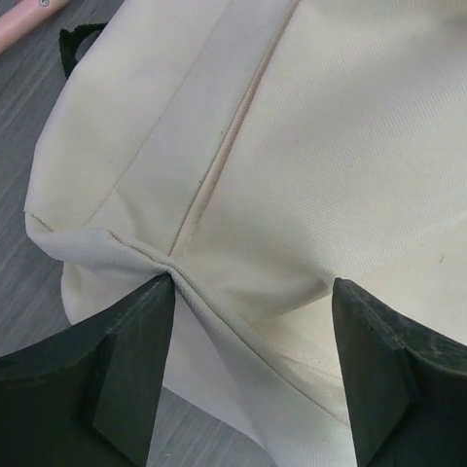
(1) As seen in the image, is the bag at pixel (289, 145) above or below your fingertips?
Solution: Above
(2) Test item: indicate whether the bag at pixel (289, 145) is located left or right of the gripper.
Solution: Right
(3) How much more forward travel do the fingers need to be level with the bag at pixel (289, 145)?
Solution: 1.7 in
